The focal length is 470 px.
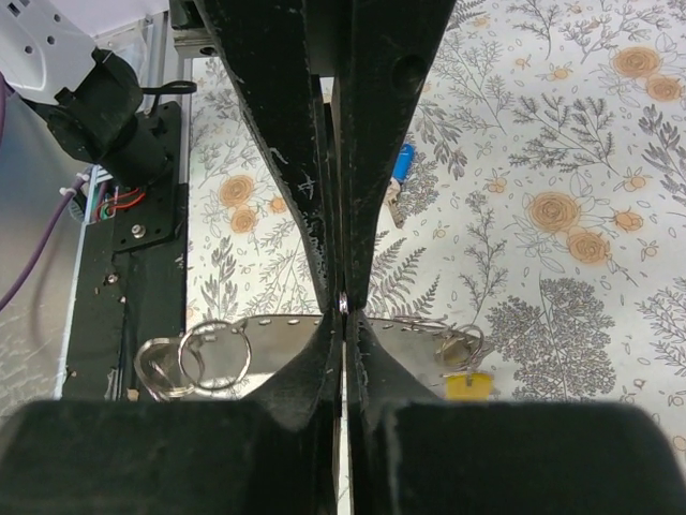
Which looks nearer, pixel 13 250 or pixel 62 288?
pixel 62 288

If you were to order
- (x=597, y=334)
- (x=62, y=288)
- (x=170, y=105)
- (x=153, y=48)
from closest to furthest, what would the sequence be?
(x=597, y=334)
(x=62, y=288)
(x=170, y=105)
(x=153, y=48)

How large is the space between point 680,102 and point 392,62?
425mm

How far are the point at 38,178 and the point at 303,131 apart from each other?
603 millimetres

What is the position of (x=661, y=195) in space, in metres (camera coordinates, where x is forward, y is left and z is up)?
(0.364, -0.255, 0.049)

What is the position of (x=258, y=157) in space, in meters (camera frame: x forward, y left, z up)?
(0.497, 0.089, 0.107)

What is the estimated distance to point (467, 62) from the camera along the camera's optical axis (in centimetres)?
48.2

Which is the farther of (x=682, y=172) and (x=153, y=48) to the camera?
(x=153, y=48)

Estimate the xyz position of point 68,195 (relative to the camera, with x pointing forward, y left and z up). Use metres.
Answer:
(0.537, 0.318, 0.071)

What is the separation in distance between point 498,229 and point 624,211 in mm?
97

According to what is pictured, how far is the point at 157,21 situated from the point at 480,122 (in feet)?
1.67

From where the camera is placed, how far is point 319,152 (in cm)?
11.1

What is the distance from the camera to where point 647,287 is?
0.34 metres

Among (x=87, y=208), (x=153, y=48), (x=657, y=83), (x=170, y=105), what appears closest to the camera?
(x=657, y=83)

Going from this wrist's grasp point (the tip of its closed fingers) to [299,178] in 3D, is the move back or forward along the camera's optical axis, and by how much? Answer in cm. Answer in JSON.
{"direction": "back", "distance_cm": 3.5}

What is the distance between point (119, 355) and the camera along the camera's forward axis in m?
0.42

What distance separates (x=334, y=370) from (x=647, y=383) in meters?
0.30

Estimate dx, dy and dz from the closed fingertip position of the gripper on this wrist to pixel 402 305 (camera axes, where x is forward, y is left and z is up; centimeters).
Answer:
(22.9, -4.8, -1.9)

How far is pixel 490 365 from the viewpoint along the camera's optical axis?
33.9cm

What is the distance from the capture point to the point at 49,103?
0.38 meters

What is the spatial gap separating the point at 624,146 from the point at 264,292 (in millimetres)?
337

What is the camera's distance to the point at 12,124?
0.65m

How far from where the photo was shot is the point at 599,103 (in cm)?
41.9

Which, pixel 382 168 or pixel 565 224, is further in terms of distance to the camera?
pixel 565 224

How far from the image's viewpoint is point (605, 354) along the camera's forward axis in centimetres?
32.3

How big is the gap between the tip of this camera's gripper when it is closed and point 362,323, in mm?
20

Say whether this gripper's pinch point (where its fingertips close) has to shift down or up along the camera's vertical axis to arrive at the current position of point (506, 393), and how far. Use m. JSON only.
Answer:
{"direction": "down", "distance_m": 0.077}
